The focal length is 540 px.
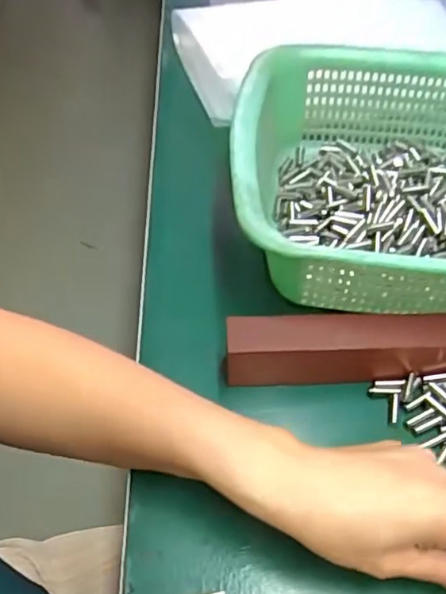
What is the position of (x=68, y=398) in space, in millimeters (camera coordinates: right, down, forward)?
(-76, 55, 276)

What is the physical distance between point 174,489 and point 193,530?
0.083 ft

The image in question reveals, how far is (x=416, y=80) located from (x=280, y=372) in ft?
0.871

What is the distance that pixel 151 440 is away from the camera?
10.17 inches

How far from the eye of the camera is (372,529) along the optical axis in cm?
22.4

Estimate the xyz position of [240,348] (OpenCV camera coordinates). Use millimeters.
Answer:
(11, 33, 311)

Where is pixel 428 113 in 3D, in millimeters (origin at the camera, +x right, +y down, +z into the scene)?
(167, -138, 465)

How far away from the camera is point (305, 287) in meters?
0.348

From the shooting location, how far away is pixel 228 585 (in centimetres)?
25.5

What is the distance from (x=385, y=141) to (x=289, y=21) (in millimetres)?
190

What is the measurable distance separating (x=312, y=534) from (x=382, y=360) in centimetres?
13.0

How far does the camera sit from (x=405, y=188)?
412 millimetres

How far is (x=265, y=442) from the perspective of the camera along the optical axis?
0.822ft

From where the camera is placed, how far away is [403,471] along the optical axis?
237 millimetres

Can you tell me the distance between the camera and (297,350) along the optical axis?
1.026 ft

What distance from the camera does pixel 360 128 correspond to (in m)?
0.478
